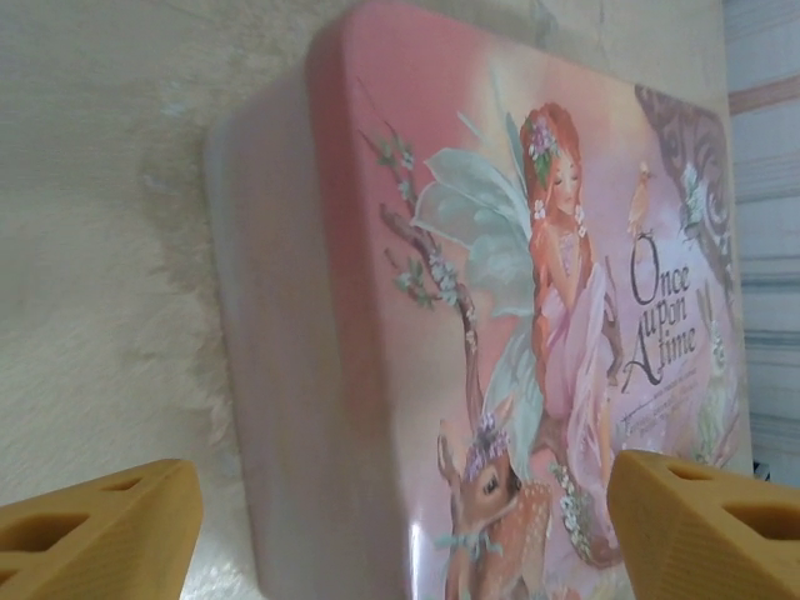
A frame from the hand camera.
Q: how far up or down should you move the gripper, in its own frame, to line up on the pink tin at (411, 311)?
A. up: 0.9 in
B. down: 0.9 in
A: A
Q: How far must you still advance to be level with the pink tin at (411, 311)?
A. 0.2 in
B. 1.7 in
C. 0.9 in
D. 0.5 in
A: C
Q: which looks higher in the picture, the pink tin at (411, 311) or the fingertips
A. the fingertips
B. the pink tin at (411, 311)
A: B
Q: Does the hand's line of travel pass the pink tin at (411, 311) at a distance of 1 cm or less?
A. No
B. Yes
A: A
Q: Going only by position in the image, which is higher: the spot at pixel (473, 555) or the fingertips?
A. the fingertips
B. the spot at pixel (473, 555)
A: A
